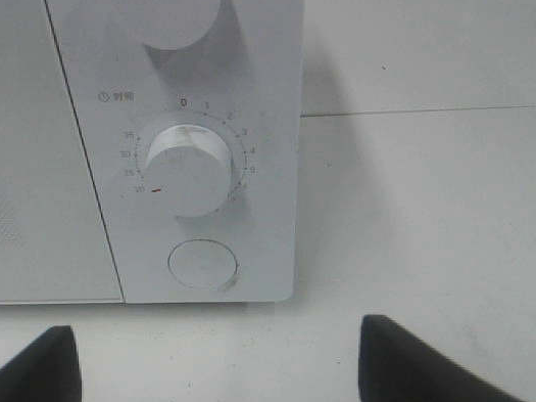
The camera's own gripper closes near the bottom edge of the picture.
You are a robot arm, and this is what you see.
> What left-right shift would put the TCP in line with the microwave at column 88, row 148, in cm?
5.5 cm left.
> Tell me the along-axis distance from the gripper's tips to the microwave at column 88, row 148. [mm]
129 mm.
